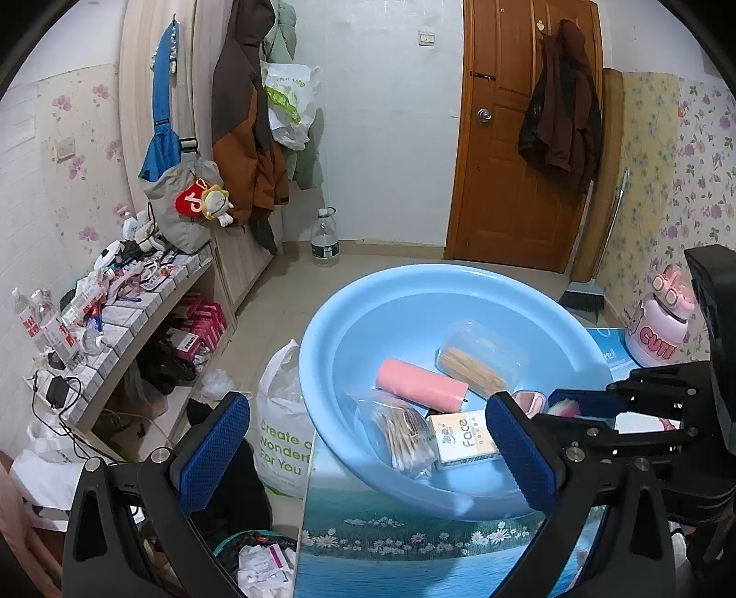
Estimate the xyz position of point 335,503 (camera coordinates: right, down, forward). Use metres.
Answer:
(-0.025, 0.151, 0.185)

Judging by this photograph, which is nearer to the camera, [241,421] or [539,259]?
[241,421]

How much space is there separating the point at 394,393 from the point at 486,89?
5.065 ft

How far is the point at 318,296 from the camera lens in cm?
135.3

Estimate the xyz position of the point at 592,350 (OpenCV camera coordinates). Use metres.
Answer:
(0.198, 0.034, 0.190)

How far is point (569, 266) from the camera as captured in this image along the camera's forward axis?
154.3 centimetres

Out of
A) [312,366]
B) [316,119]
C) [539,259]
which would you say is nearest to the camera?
[312,366]

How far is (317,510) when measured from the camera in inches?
7.03

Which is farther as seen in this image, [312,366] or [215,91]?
[215,91]

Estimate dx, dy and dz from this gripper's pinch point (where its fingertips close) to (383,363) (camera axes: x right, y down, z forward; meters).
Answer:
(0.015, 0.015, 0.138)

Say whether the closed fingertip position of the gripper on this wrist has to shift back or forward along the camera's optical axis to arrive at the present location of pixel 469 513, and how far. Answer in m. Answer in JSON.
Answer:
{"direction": "back", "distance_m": 0.028}

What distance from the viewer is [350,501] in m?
0.19

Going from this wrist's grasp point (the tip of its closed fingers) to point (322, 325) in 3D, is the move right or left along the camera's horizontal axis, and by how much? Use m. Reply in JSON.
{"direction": "left", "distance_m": 0.035}

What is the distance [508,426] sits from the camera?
8.5cm

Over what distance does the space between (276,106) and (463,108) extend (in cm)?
93.9

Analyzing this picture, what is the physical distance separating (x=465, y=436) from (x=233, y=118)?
970mm

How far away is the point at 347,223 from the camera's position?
1591 millimetres

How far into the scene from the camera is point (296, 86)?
2.481 ft

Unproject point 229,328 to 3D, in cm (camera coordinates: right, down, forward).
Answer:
(-58.5, 7.0, 109.5)

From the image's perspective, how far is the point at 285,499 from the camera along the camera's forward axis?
0.62 m

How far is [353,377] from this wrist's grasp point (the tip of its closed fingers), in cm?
11.0

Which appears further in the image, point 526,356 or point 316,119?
point 316,119

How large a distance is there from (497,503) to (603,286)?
5.909 ft

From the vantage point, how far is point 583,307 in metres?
1.26

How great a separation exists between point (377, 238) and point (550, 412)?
157.2 cm

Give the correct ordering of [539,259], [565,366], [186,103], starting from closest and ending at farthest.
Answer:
[565,366], [186,103], [539,259]

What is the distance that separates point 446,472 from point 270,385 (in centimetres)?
47.8
